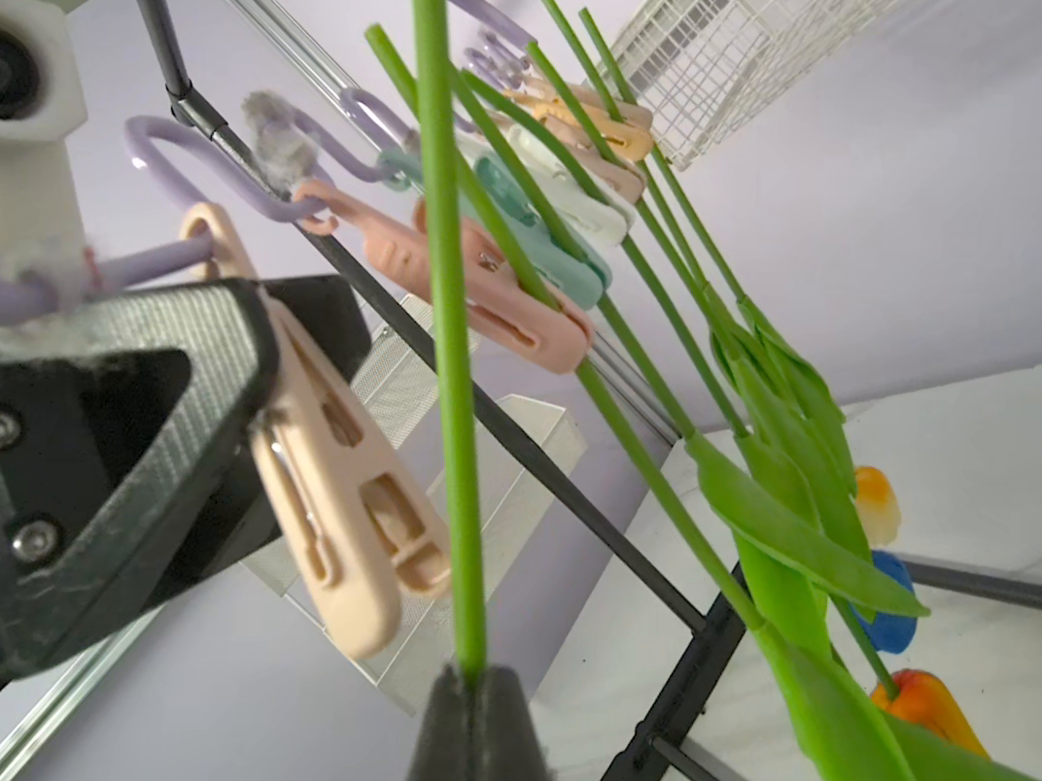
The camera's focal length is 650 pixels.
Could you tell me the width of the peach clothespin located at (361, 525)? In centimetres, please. 2.0 cm
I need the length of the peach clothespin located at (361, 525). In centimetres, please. 4.5 cm
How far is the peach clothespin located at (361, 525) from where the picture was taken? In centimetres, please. 9.5 cm
